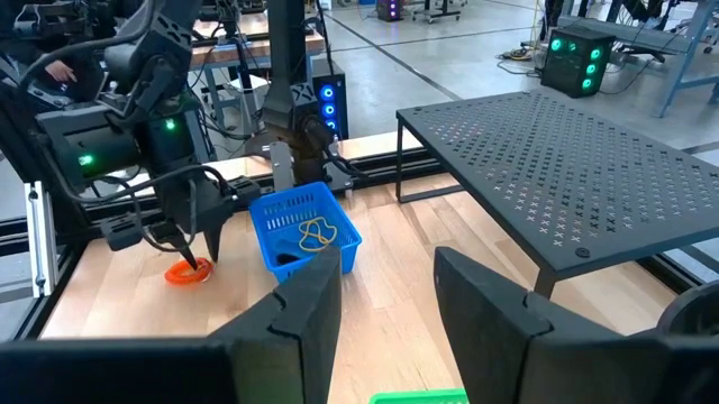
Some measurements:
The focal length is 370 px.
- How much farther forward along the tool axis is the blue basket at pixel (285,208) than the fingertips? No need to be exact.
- 0.40 meters
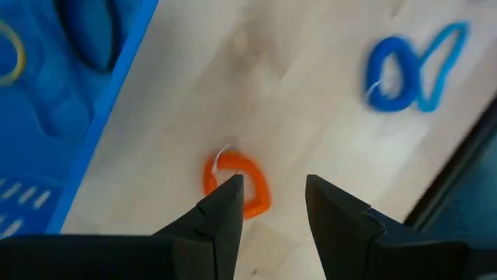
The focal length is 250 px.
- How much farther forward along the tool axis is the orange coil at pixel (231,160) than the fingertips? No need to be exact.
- 0.06 meters
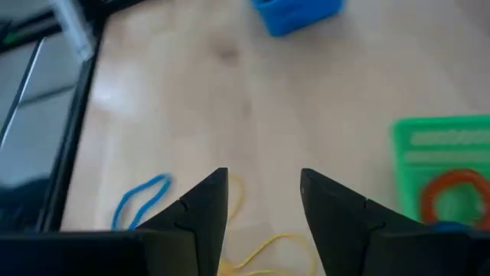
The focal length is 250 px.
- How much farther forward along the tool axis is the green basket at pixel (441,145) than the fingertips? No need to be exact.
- 0.07 meters
